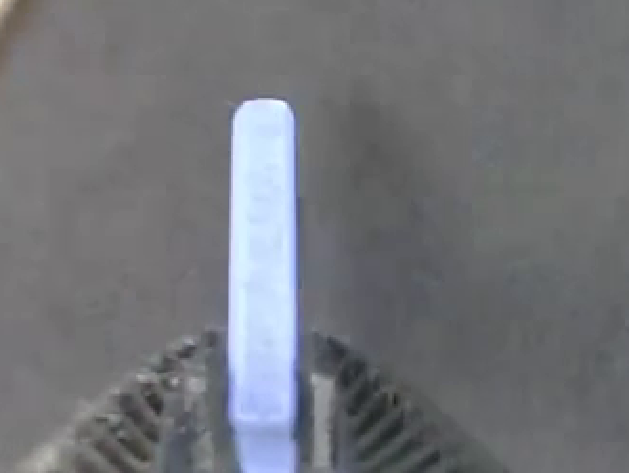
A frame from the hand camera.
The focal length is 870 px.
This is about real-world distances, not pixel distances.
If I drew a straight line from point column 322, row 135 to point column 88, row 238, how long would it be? about 46 millimetres
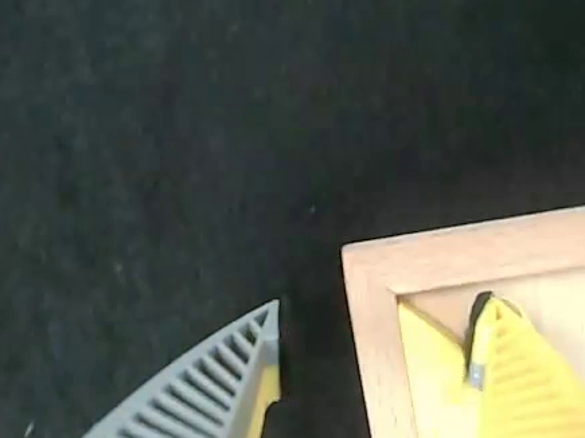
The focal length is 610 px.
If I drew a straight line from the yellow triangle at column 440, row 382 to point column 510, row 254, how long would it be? about 29 millimetres
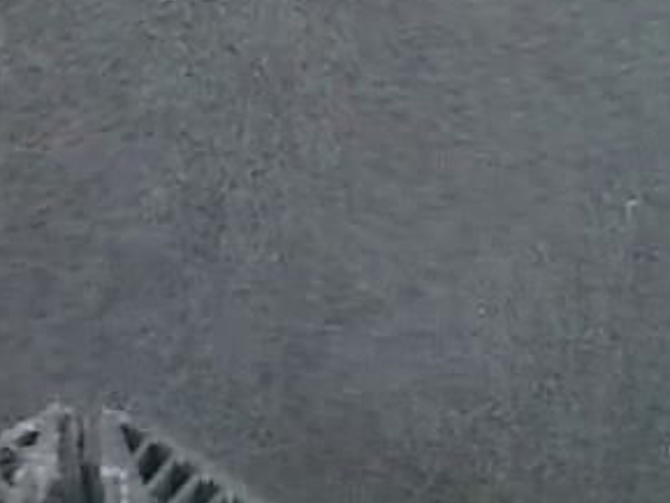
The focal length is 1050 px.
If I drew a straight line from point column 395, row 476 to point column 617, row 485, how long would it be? about 40 millimetres
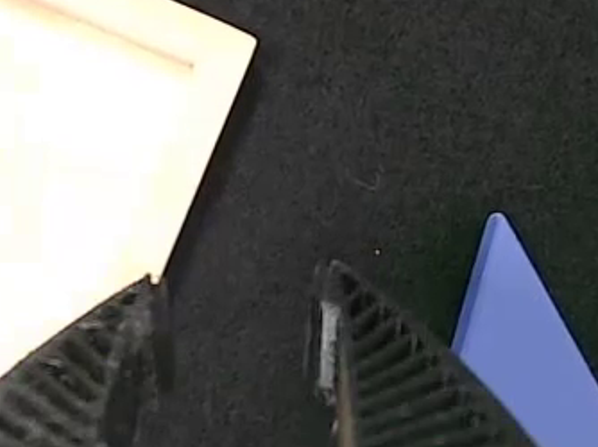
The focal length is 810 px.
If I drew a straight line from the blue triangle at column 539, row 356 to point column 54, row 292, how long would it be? about 103 millimetres
